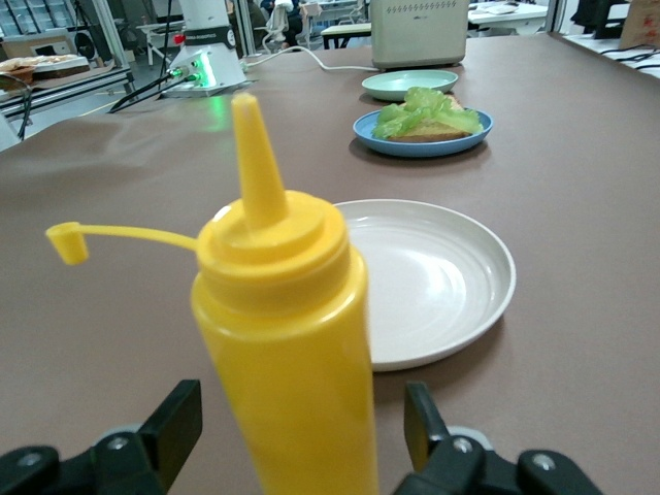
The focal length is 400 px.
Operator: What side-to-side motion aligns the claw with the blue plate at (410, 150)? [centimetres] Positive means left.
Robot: -11.5
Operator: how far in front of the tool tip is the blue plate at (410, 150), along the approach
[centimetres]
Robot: 36.6
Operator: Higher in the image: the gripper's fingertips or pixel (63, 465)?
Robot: the gripper's fingertips
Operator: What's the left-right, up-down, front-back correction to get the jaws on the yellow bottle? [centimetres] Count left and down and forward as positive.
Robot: +0.1, -6.1, -7.4
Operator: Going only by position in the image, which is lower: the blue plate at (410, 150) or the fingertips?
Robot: the fingertips
